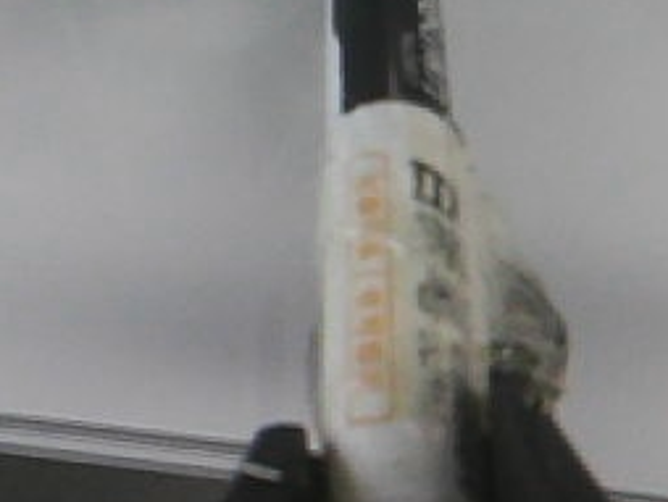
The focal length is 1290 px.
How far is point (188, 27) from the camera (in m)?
0.22
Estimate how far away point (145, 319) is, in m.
0.29
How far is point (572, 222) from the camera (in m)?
0.25
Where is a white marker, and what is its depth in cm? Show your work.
Location: (411, 269)
Edges: (322, 347), (491, 349)
Span in pixels = sqrt((491 - 322)^2 + (349 - 347)^2) = 169 px
True span: about 1.5 cm
Depth = focal length * true span / span in pixels = 1290 * 1.5 / 169 = 11.4 cm
